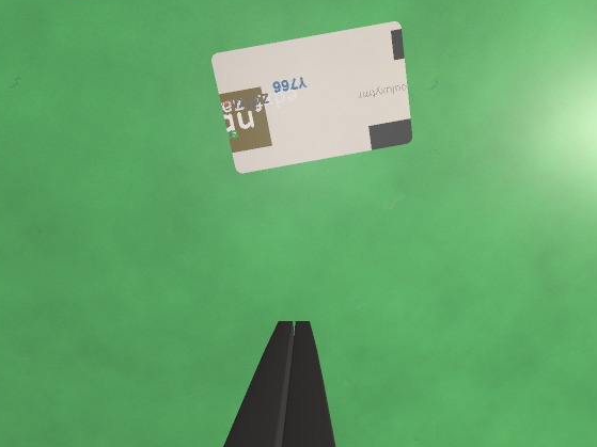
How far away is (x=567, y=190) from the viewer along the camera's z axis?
0.19 metres

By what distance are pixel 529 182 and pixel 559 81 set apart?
0.05 m

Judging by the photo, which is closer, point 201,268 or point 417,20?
point 417,20

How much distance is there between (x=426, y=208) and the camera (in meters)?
0.19

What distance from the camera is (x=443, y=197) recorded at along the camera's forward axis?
7.31 inches

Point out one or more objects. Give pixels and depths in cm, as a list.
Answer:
- card (314,97): 17.3 cm

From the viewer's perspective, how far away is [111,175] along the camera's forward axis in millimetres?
181

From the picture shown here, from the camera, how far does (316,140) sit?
6.99 inches

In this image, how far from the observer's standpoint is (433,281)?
0.20m

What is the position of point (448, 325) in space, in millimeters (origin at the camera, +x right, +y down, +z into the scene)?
(82, 57, 203)

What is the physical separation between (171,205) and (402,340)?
142 mm

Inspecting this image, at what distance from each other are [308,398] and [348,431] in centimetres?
14.6

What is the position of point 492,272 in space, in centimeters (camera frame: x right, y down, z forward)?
(10.4, 2.6, 19.6)

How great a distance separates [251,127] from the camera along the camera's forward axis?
0.18m

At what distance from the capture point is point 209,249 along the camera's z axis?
7.51 inches

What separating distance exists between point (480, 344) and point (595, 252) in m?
0.08
